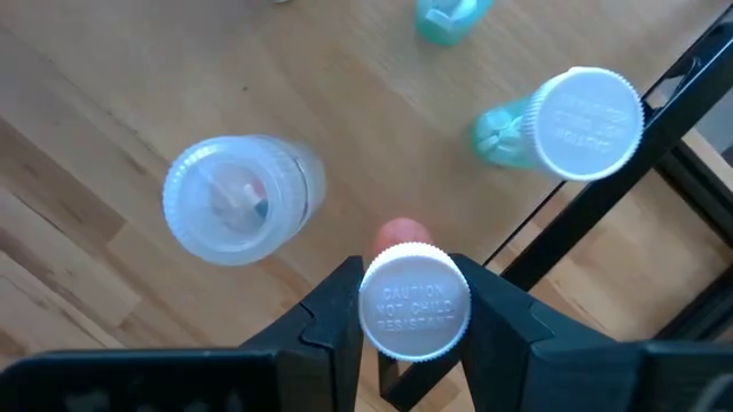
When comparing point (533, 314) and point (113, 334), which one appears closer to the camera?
point (533, 314)

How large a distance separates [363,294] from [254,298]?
0.837 feet

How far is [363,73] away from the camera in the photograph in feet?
0.467

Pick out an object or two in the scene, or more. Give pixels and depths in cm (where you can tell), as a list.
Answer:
- white cap [412,302]: 8.3 cm
- clear bottle [243,199]

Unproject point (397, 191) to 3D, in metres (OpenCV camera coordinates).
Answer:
(0.010, -0.006, 0.149)

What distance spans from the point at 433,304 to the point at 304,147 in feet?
0.289

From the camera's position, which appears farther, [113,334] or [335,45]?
[113,334]

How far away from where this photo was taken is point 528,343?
6.0cm

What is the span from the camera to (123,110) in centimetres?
14.3

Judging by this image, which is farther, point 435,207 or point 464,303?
point 435,207

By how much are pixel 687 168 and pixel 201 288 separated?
398 mm

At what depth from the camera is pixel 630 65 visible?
0.143 metres

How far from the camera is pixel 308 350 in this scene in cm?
5.6

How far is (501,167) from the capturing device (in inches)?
5.84

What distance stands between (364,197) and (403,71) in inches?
2.01

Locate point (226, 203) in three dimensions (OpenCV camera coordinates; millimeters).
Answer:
(-35, -1, 88)

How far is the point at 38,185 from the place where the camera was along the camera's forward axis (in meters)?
0.291

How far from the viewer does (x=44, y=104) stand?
0.282m
